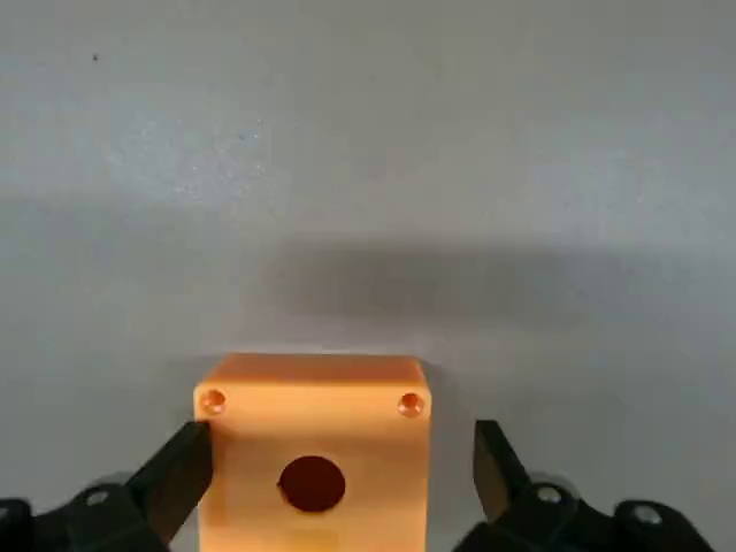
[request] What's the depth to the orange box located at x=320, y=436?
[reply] ~145 millimetres
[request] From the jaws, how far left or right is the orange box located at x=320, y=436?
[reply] left by 8 millimetres
